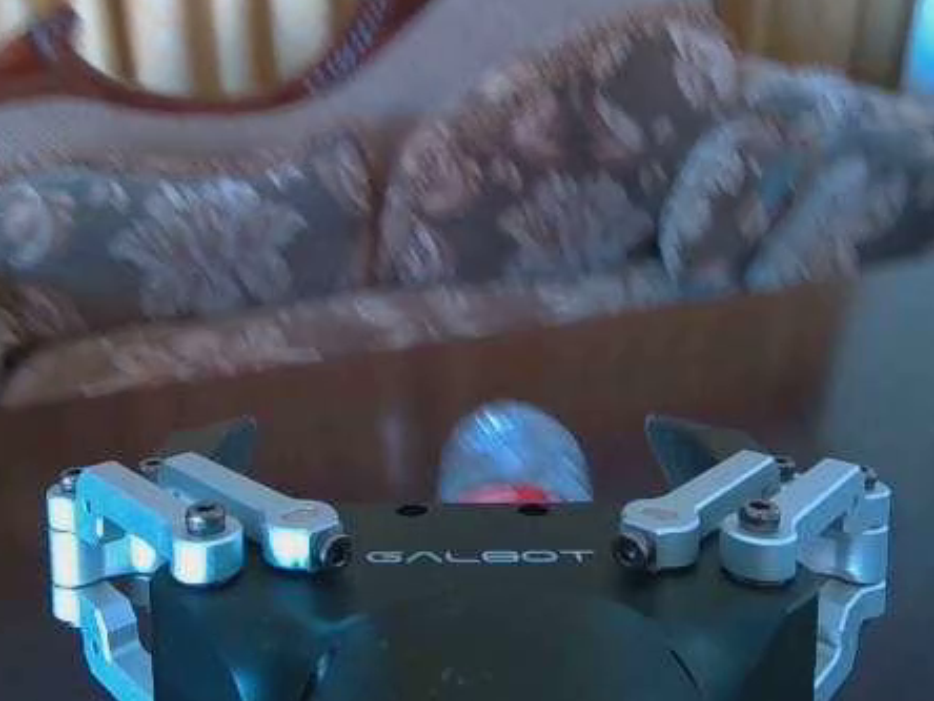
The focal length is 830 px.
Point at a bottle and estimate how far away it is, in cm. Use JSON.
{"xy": [508, 451], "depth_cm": 37.2}
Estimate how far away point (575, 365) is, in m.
0.511
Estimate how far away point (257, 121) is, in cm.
158.0
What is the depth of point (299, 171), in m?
1.470
